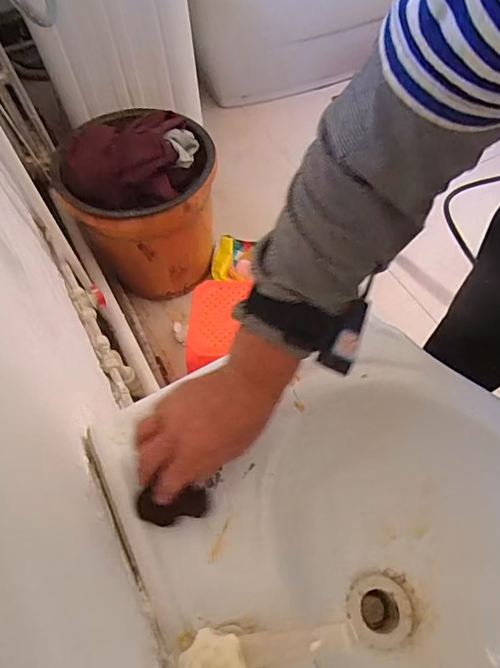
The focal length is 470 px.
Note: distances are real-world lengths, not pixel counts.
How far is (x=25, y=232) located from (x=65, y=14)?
0.633 m

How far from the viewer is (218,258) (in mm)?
1394

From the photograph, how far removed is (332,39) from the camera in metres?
1.678

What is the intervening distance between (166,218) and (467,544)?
0.868 metres

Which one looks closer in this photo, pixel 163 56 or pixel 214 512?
pixel 214 512

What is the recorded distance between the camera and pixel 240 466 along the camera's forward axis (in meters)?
0.464

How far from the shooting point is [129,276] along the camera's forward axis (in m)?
1.294

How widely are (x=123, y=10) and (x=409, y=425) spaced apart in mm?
1310

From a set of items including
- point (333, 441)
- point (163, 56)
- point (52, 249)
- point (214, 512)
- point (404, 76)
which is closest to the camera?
point (404, 76)

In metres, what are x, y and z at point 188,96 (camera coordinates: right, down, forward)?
(-0.220, -0.843, 1.680)

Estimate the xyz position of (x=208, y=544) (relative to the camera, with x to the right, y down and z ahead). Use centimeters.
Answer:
(-3.8, 19.0, 42.6)

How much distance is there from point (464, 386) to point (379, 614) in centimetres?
27.2

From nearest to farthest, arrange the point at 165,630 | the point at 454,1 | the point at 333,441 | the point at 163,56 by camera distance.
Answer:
1. the point at 454,1
2. the point at 165,630
3. the point at 333,441
4. the point at 163,56

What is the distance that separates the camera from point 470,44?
0.218 m

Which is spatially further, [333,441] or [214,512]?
[333,441]

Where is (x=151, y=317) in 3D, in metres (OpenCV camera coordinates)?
(-0.285, -0.048, 1.372)

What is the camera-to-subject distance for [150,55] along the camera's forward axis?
1.459 m

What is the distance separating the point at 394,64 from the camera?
0.254m

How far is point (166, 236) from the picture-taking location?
3.786 ft

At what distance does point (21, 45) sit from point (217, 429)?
2.087 meters

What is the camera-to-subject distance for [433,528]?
1.730 ft

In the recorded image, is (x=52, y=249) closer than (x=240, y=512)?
No

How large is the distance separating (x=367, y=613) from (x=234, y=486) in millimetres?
232
